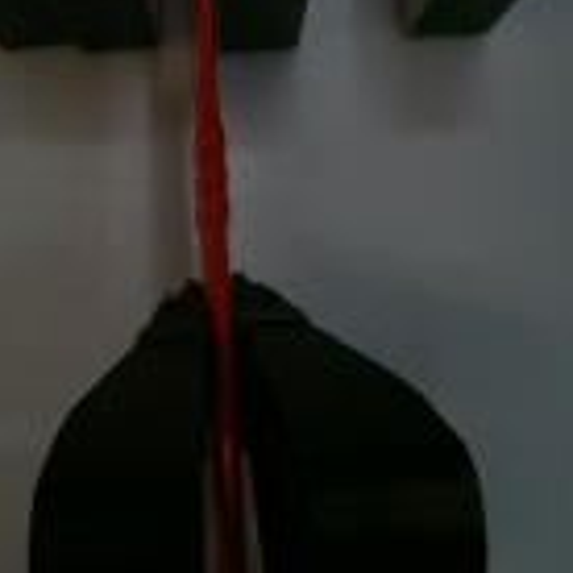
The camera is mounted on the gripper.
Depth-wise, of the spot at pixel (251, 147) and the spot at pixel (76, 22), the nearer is the spot at pixel (76, 22).
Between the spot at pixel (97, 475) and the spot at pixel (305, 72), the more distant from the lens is the spot at pixel (305, 72).
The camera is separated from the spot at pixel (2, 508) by 15.9 cm.
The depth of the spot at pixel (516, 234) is 17.2 cm.
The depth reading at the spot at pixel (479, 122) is 17.2 cm.
